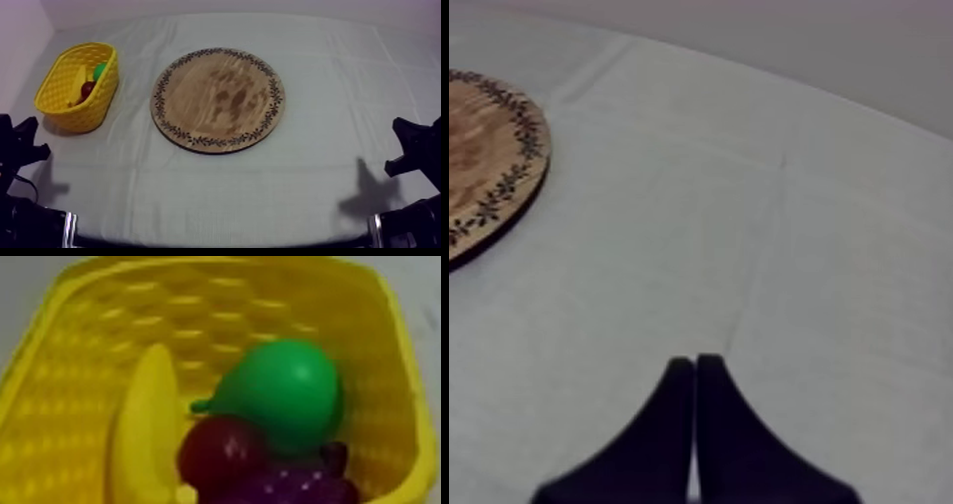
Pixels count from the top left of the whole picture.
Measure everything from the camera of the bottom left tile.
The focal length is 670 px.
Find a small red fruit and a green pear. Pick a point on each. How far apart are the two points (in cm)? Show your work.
Small red fruit: pixel (219, 453), depth ~ 35.0 cm
Green pear: pixel (286, 391), depth ~ 36.0 cm
Difference in the image plane ~ 5.0 cm
Depth difference = 36.0 - 35.0 = 1.0 cm
Straight-line distance = sqrt(difference in the image plane**2 + depth difference**2) = sqrt(5.0**2 + 1.0**2) = 5.1 cm
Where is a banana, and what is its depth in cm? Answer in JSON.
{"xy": [147, 428], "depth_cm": 38.7}
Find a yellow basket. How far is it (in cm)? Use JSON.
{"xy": [381, 325], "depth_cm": 33.3}
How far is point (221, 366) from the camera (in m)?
0.430
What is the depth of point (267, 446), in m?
0.365
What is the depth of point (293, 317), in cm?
39.7
